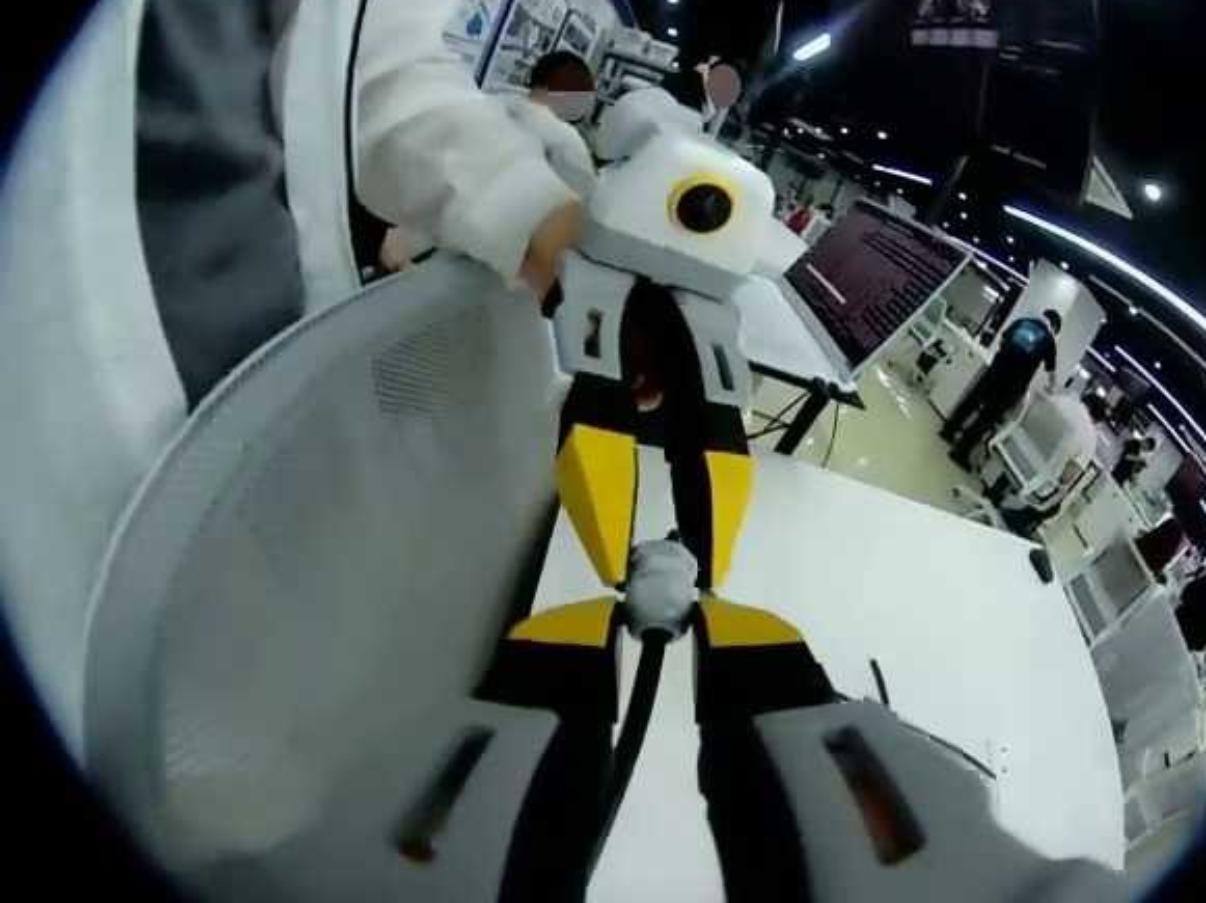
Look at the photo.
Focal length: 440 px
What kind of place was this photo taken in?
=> It was taken indoors, in a large office or lab-like workspace.
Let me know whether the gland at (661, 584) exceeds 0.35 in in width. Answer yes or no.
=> yes
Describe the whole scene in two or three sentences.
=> A gripper with grey, black and yellow parts is holding a small grey fitting with a black cable coming out of it. Beside it are a large grey mesh surface and a person in a white sleeve reaching in next to a white device with a yellow-ringed lens. Behind them is a busy indoor workspace with a screen, chairs and several people.
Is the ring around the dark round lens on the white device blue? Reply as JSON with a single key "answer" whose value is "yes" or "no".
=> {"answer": "no"}
